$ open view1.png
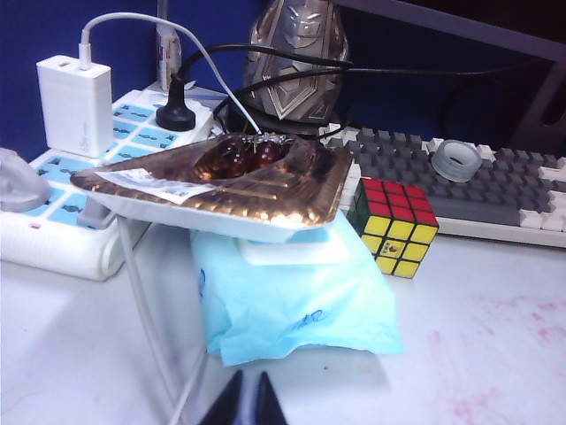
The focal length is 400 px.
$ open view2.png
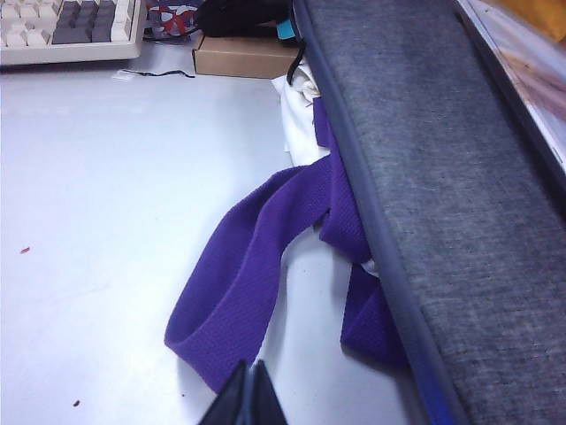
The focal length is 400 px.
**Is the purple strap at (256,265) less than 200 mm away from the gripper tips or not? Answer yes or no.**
yes

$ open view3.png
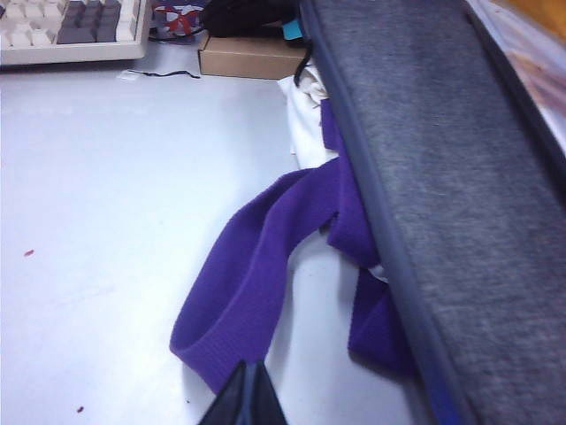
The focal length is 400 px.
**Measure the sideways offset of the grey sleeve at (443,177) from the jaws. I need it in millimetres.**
Taken left-right from the claw, the grey sleeve at (443,177) is located 86 mm right.

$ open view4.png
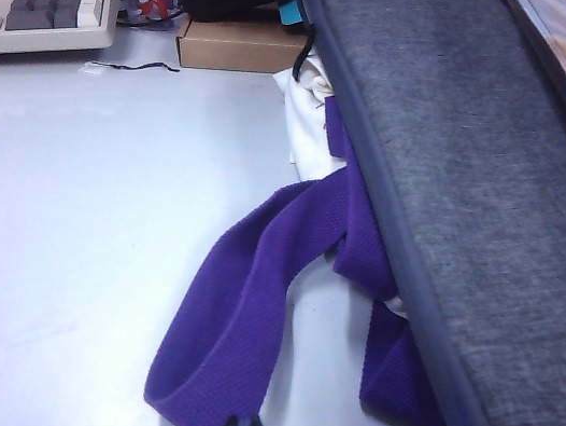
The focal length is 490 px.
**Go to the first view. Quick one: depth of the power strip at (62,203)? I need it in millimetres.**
Measured from the camera, the power strip at (62,203) is 280 mm away.

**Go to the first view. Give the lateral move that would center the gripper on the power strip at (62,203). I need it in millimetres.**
Centering the tool tip on the power strip at (62,203) calls for a sideways translation of 150 mm left.

